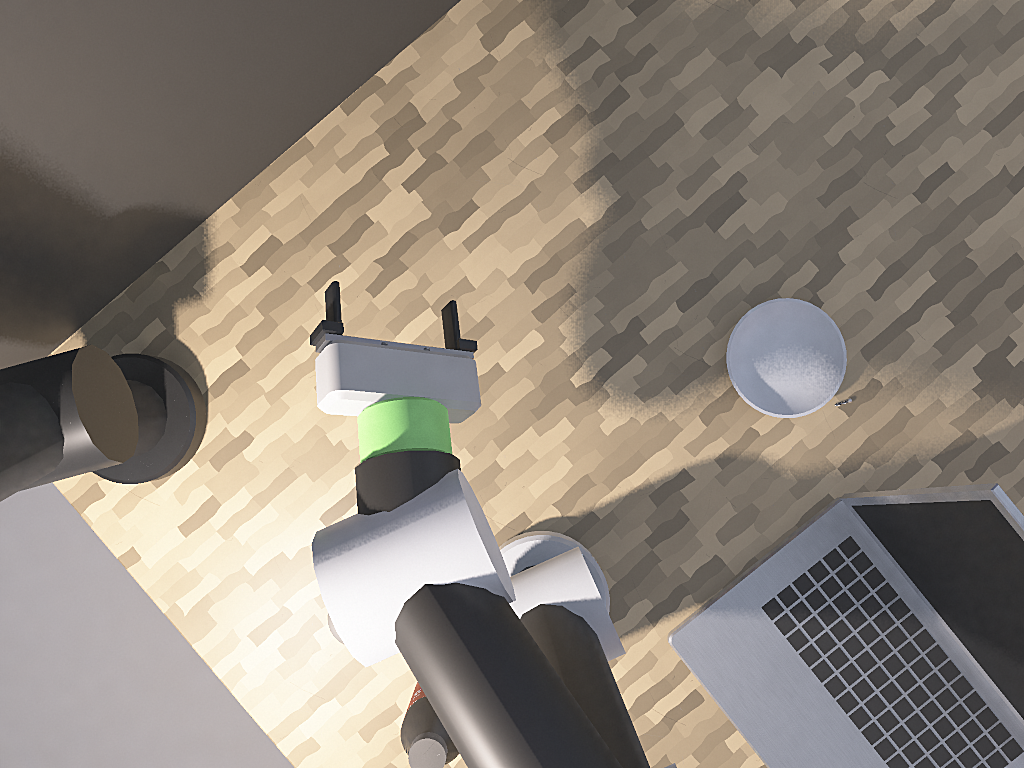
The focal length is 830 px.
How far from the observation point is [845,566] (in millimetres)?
806

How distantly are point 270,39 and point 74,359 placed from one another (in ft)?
0.95

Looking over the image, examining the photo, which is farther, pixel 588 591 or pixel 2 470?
pixel 588 591

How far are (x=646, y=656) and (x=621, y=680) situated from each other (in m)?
0.03

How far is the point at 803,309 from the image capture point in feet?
2.65

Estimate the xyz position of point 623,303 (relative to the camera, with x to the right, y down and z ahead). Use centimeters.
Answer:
(11.1, -8.0, 82.8)

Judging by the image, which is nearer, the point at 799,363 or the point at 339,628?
the point at 339,628

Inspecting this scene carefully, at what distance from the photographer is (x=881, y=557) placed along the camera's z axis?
0.81m

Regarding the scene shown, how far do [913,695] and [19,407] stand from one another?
810 millimetres

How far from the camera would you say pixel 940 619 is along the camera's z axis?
0.80m

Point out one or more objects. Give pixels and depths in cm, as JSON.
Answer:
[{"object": "laptop", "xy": [876, 635], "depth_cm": 80.4}]

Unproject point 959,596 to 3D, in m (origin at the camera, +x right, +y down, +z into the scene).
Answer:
(0.400, 0.190, 0.745)

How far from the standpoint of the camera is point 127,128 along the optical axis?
0.62 m

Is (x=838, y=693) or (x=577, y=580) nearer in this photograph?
(x=577, y=580)

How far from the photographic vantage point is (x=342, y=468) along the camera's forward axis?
2.705 feet

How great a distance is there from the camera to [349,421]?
2.709 ft

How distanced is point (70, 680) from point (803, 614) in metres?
1.32

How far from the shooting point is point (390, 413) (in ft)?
1.87
